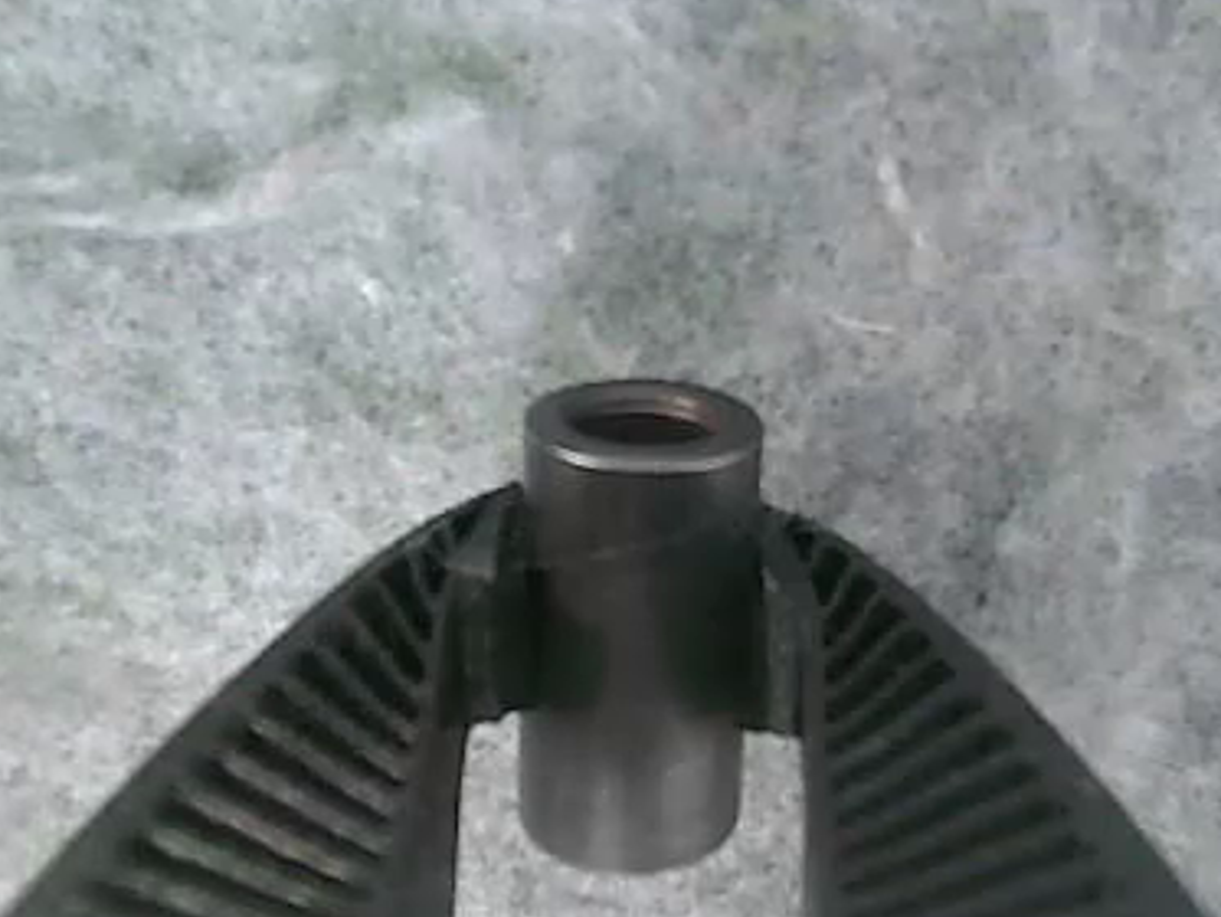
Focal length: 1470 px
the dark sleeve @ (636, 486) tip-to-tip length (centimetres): 3.9
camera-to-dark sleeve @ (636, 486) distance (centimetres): 10.8
